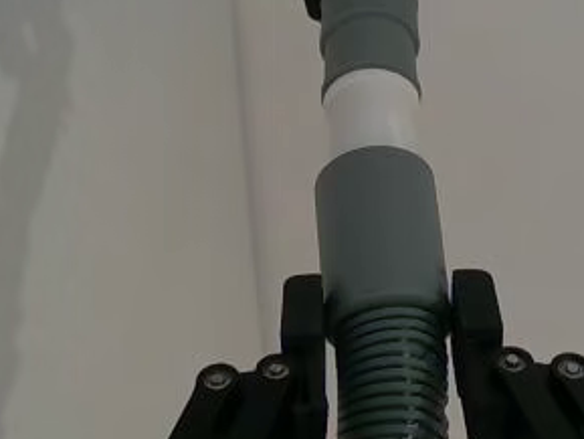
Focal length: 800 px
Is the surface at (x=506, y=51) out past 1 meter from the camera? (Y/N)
N
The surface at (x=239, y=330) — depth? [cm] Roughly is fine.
Approximately 61 centimeters.
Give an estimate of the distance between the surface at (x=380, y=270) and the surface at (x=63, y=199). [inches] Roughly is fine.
About 12 inches apart.
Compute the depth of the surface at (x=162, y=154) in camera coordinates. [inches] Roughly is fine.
I'd say 23 inches.
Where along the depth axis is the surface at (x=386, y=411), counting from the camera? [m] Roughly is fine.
The camera is 0.16 meters from the surface at (x=386, y=411).
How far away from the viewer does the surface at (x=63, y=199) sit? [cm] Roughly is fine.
I'd say 45 centimeters.
